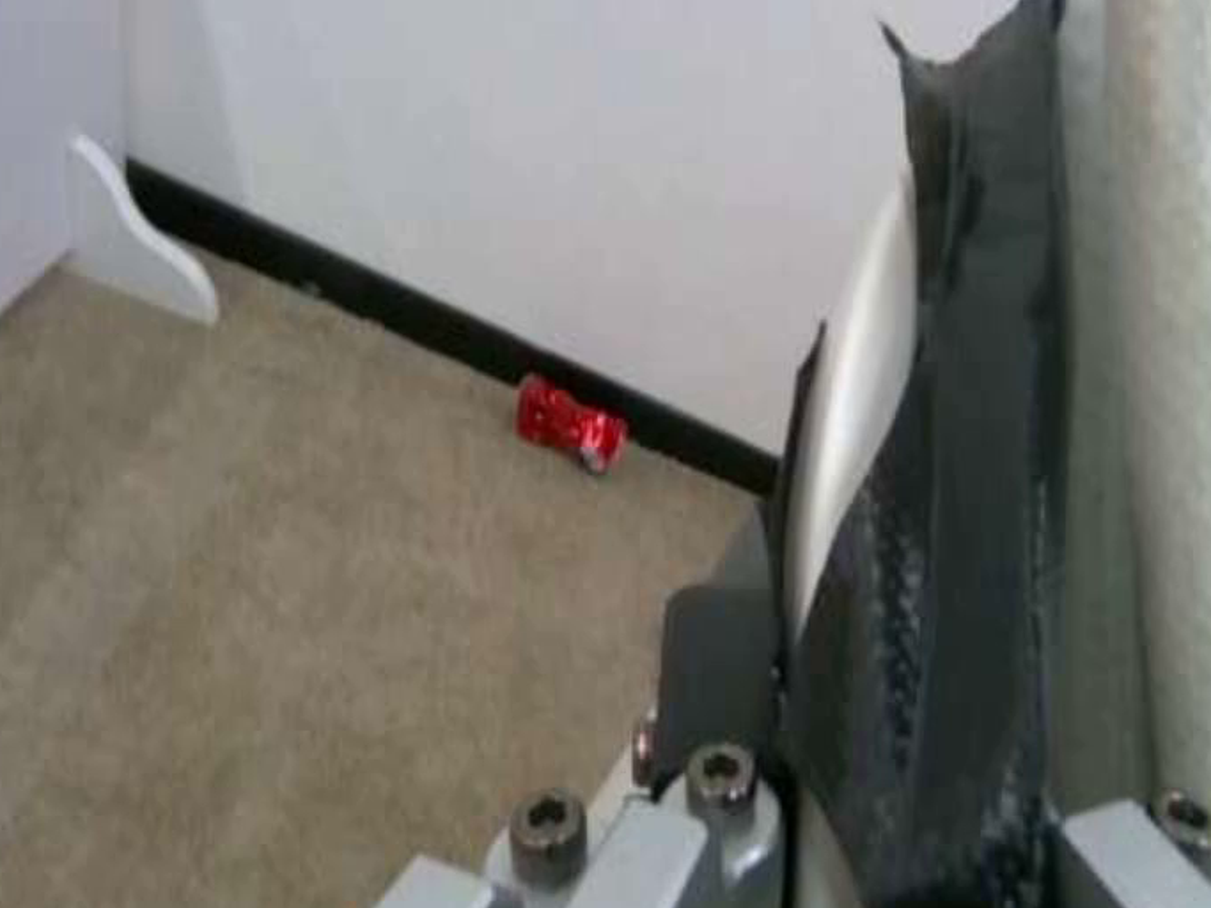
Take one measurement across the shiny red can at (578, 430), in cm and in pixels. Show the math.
Physical span ≈ 13.0 cm
Opposite edges: (517, 400), (619, 451)
Span in the image = √((619 - 517)² + (451 - 400)²) = 114 px
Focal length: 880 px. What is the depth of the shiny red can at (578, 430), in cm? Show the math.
Distance = focal length · physical span / span in the image = 880 · 13.0 / 114 = 100.4 cm
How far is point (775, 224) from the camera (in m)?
1.034
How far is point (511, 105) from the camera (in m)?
0.963
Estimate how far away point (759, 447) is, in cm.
117.3
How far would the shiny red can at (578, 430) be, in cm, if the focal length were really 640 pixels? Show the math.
Distance = focal length · physical span / span in the image = 640 · 13.0 / 114 = 73.0 cm
